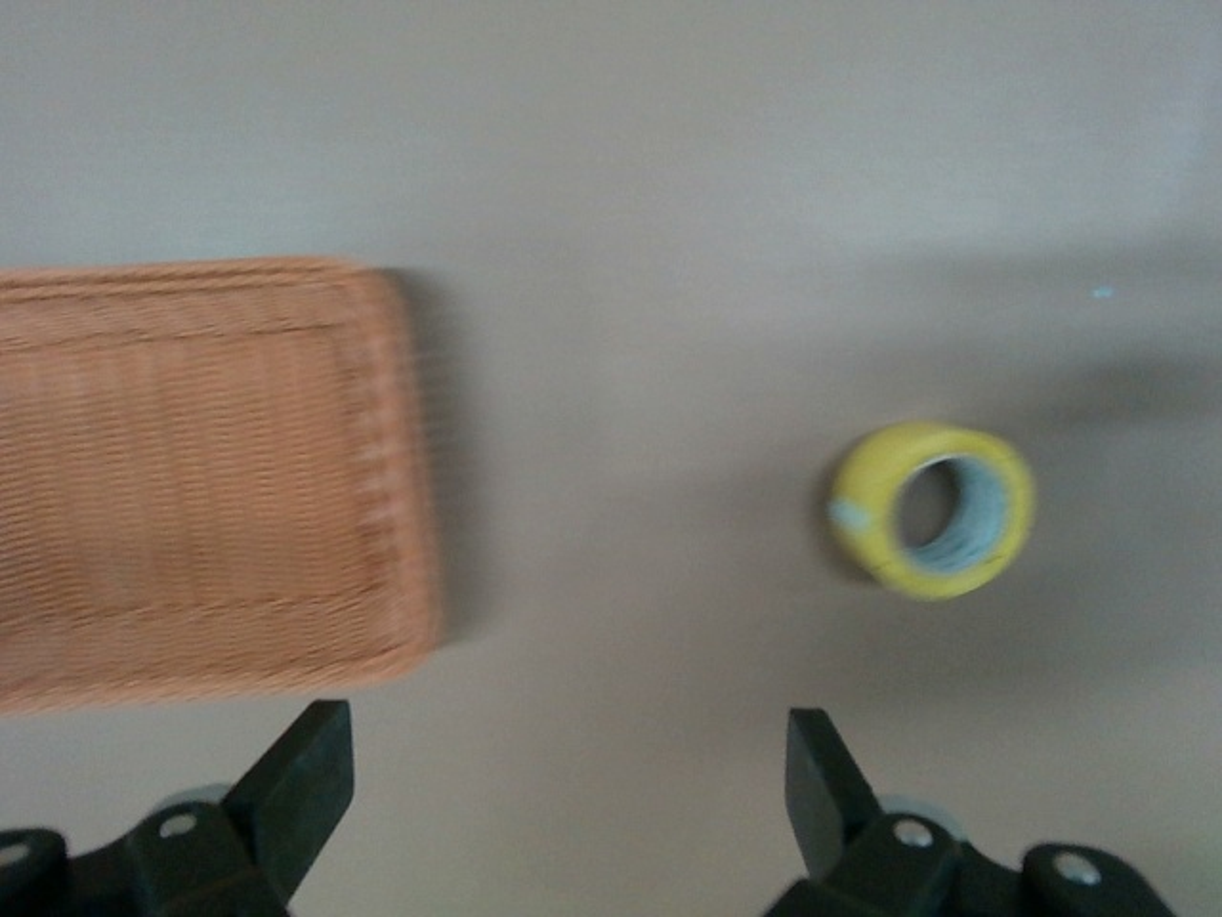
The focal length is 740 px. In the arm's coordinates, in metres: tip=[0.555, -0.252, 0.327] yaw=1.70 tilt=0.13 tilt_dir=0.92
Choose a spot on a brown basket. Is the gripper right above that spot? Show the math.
Brown basket: at (218, 526)
Where the gripper would land: (554, 473)
Gap right in the image ~ -0.214 m
Gap up in the image ~ -0.027 m
Image right, in the arm's axes = (cos(yaw), sin(yaw)) = (cos(1.70), sin(1.70)) = (-0.129, 0.992)
Image up, in the arm's axes = (-sin(yaw), cos(yaw)) = (-0.992, -0.129)
Move = gap right * image right + gap up * image up = -0.214 * (-0.129, 0.992) + (-0.027) * (-0.992, -0.129) = (0.054, -0.209) m
Goal = tip + move = (0.555, -0.252) + (0.054, -0.209) = (0.609, -0.461) m
Distance to move = sqrt(0.054**2 + (-0.209)**2) = 0.216 m
Lined up (within 0.02 m)? 0.216 >= 0.02, so no
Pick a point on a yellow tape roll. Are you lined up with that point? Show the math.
Yellow tape roll: at (986, 530)
Where the gripper would land: (554, 473)
Gap right in the image ~ 0.281 m
Gap up in the image ~ -0.041 m
Image right, in the arm's axes = (cos(yaw), sin(yaw)) = (cos(1.70), sin(1.70)) = (-0.129, 0.992)
Image up, in the arm's axes = (-sin(yaw), cos(yaw)) = (-0.992, -0.129)
Move = gap right * image right + gap up * image up = 0.281 * (-0.129, 0.992) + (-0.041) * (-0.992, -0.129) = (0.004, 0.284) m
Goal = tip + move = (0.555, -0.252) + (0.004, 0.284) = (0.559, 0.032) m
Distance to move = sqrt(0.004**2 + 0.284**2) = 0.284 m
Lined up (within 0.02 m)? 0.284 >= 0.02, so no
